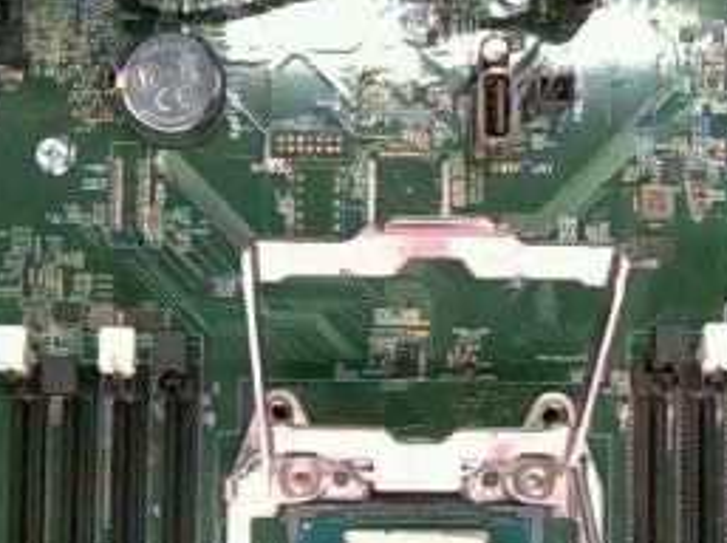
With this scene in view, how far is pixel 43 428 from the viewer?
0.729 feet

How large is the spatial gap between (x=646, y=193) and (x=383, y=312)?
0.060 m

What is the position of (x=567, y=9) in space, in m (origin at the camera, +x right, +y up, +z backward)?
(0.042, 0.054, -0.232)

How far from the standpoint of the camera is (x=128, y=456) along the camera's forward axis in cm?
22.2

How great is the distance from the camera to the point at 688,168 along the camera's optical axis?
232mm

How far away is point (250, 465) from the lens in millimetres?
220

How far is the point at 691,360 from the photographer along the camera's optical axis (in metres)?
0.218

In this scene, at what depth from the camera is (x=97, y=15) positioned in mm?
234

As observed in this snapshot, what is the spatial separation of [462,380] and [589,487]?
0.109ft

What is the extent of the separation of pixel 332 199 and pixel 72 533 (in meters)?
0.085

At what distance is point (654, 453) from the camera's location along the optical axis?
0.223m

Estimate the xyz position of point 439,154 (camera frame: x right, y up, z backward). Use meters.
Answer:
(0.016, 0.024, -0.232)

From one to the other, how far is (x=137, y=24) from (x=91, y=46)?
0.034 feet

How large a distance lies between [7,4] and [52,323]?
65mm

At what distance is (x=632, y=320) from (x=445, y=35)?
71mm

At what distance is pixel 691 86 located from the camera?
9.21 inches

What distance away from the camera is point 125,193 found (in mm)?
231

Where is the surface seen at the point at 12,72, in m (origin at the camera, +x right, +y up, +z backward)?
(-0.072, 0.041, -0.234)
